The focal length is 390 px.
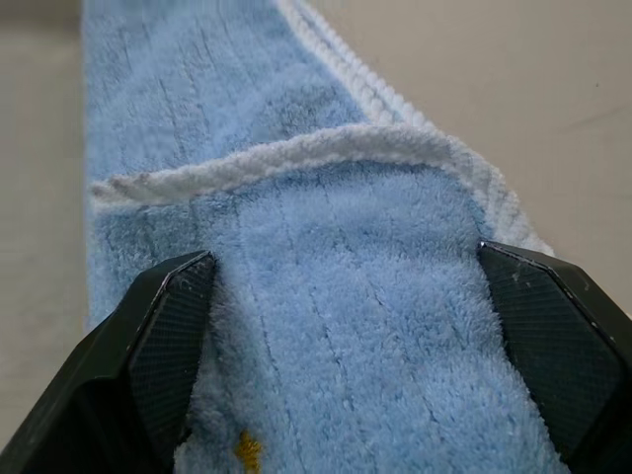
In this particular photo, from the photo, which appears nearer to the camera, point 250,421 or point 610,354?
point 610,354

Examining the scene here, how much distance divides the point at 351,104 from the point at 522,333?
0.256 feet

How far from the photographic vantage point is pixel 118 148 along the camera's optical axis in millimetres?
118

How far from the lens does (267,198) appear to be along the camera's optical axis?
10.4 cm

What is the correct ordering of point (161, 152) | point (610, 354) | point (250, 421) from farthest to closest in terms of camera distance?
point (161, 152)
point (250, 421)
point (610, 354)

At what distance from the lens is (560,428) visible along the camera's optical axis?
0.227 feet

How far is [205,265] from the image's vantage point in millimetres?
91

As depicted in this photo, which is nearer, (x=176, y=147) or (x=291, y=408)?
(x=291, y=408)

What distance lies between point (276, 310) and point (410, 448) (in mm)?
39

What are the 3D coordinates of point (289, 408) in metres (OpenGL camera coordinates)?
(-0.004, -0.035, -0.080)

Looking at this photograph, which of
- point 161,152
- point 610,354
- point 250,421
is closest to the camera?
point 610,354

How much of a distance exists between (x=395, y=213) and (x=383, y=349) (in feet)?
0.112

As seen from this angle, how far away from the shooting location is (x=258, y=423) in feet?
0.265

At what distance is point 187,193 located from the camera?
105mm

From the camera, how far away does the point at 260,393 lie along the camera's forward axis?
0.083m

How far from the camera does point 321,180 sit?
0.342ft

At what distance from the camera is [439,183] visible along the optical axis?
0.339 ft

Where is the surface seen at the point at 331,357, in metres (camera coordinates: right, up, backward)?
(0.004, -0.026, -0.083)

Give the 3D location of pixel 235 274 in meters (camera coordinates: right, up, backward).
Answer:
(-0.019, -0.009, -0.097)

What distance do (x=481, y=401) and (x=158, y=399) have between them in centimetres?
6.1

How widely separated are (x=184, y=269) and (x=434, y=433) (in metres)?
0.059

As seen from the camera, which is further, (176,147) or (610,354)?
(176,147)

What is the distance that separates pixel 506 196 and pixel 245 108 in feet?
0.260
